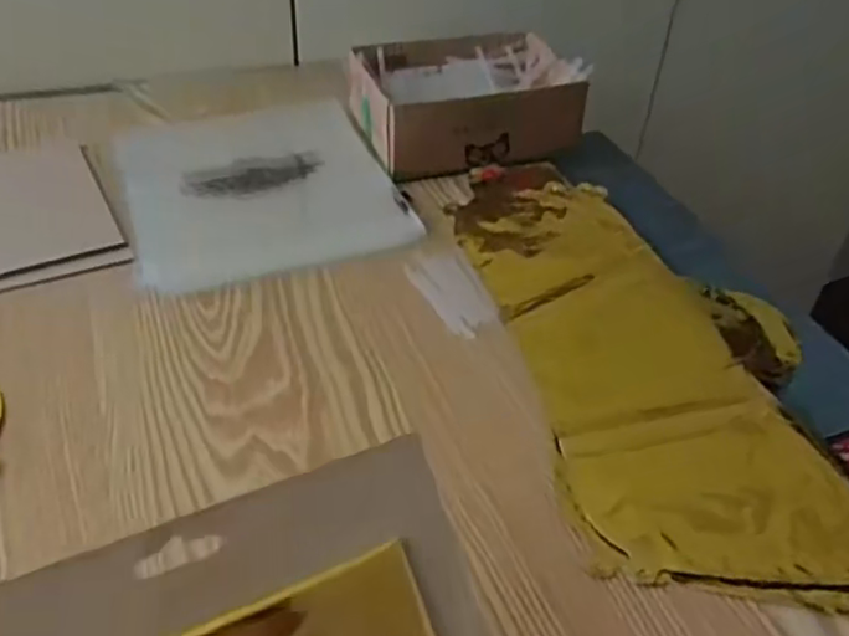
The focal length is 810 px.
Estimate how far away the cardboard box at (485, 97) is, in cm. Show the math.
Edges: (350, 107), (588, 86)
Actual size ≈ 21.7 cm
Size in pixels = sqrt((588 - 350)^2 + (107 - 86)^2) = 239 px
Depth = focal length * actual size / size in pixels = 810 * 21.7 / 239 = 73.5 cm
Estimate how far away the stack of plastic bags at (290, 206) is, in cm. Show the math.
Edges: (139, 279), (422, 222)
Actual size ≈ 24.0 cm
Size in pixels = sqrt((422 - 139)^2 + (279 - 222)^2) = 289 px
Depth = focal length * actual size / size in pixels = 810 * 24.0 / 289 = 67.3 cm
